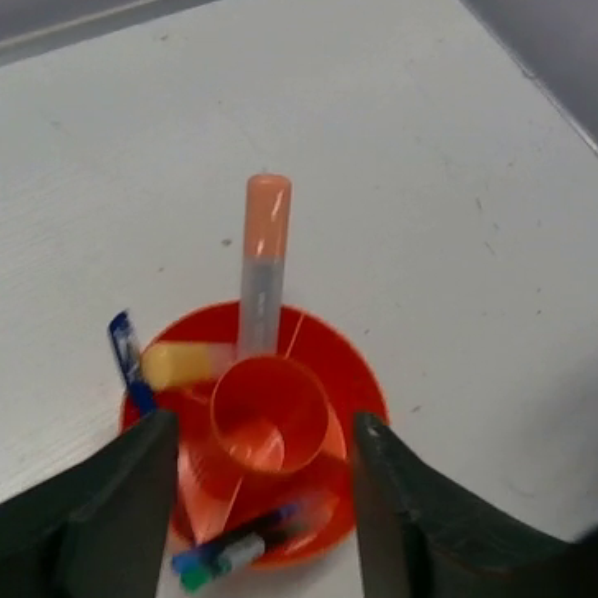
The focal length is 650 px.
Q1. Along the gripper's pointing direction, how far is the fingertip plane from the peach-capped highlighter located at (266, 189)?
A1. 19.4 centimeters

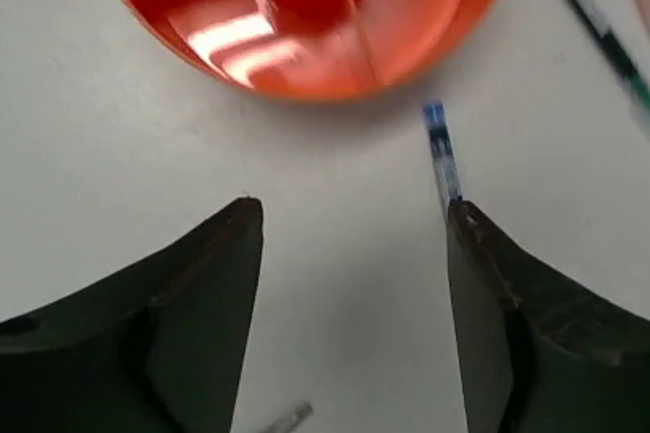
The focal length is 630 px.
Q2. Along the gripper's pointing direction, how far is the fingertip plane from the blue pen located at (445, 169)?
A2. 10.4 centimeters

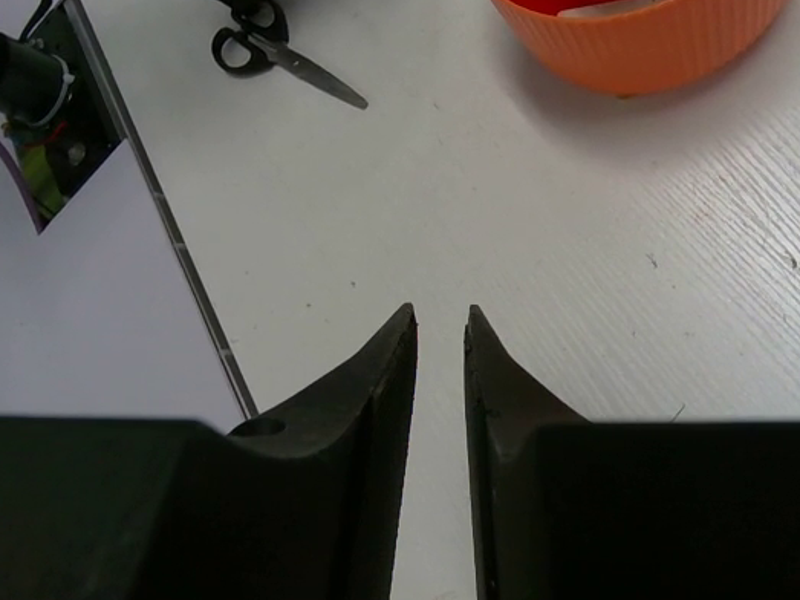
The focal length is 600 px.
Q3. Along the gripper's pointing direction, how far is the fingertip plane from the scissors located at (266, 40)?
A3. 31.1 centimeters

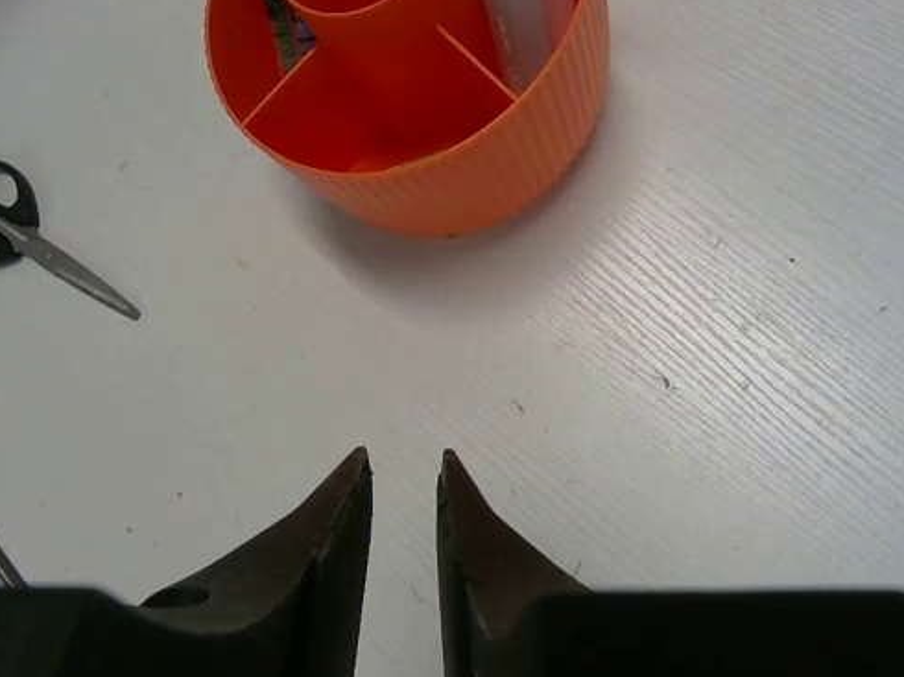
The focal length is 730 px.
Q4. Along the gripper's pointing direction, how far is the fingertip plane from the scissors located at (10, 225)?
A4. 25.3 centimeters

